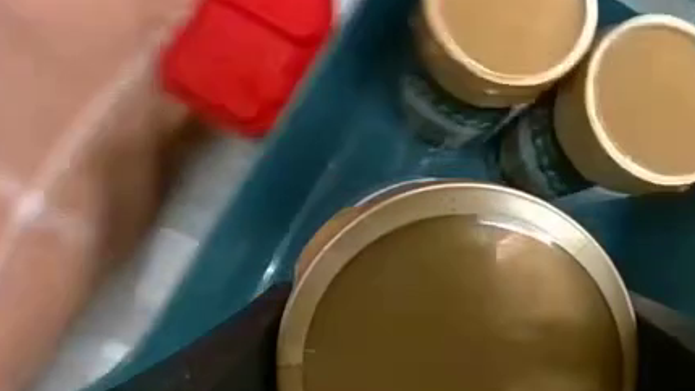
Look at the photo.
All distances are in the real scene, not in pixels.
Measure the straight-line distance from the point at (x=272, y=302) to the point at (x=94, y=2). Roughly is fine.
The 3D distance between the point at (x=272, y=302) and the point at (x=94, y=2) comes to 22 centimetres.
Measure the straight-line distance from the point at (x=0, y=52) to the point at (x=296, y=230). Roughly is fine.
The 3D distance between the point at (x=0, y=52) and the point at (x=296, y=230) comes to 14 centimetres.
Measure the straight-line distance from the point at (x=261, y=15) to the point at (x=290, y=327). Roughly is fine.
The 3D distance between the point at (x=261, y=15) and the point at (x=290, y=327) comes to 15 centimetres.
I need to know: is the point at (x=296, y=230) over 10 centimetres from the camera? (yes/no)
yes
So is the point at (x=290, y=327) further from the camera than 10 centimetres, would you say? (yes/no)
no
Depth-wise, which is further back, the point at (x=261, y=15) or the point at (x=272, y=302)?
In this photo, of the point at (x=261, y=15) and the point at (x=272, y=302), the more distant one is the point at (x=261, y=15).
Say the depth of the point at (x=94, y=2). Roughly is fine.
From the viewpoint of this photo, the point at (x=94, y=2) is 25 centimetres away.
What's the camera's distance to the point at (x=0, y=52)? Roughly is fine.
The distance from the camera to the point at (x=0, y=52) is 24 centimetres.
